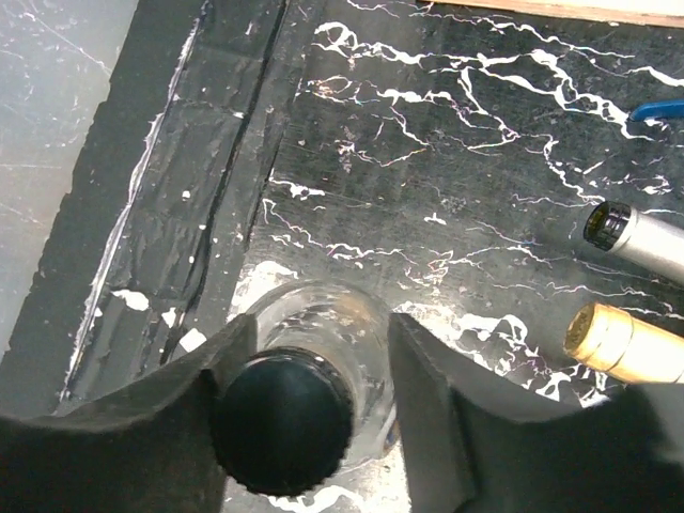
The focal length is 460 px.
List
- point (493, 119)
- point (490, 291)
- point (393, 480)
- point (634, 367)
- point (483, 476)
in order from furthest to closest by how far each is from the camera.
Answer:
point (493, 119) → point (490, 291) → point (393, 480) → point (634, 367) → point (483, 476)

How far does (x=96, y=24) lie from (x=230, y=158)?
17.0cm

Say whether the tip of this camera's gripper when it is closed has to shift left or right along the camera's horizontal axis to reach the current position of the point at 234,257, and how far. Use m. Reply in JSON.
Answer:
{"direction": "left", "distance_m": 0.077}

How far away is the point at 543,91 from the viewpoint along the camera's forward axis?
37.1 cm

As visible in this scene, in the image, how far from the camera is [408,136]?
36.7 cm

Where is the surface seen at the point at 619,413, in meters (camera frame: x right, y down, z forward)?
(0.023, 0.013, 0.039)

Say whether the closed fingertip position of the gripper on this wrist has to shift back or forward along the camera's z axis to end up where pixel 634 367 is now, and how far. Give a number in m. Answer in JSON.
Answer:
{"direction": "forward", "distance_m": 0.050}

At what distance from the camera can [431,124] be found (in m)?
0.368

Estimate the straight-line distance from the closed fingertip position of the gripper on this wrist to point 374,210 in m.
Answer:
0.218

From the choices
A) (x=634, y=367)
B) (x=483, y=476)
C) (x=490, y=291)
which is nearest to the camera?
(x=483, y=476)

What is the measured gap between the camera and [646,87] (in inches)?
14.54

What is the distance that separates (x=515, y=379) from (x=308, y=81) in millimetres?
280

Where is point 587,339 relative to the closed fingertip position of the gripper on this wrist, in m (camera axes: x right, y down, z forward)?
(0.113, 0.015, 0.053)

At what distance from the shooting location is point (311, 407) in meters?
0.089

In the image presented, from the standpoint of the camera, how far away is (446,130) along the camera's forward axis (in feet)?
1.204

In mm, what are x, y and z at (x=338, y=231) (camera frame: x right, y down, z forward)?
(-3, -19, 356)

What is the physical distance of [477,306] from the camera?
1.127 ft

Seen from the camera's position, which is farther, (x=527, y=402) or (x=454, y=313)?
(x=454, y=313)

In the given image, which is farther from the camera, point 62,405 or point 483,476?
point 62,405

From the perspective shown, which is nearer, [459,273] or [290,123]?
[459,273]

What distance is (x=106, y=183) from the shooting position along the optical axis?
0.363 m

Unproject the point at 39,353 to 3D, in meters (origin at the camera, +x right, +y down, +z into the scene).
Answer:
(-0.231, 0.074, 0.342)

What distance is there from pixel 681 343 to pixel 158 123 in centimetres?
37.0

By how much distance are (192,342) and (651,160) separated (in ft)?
1.237

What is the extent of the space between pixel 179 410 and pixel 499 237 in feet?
1.043

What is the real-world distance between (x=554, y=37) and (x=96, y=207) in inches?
15.40

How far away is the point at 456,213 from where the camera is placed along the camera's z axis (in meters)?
0.356
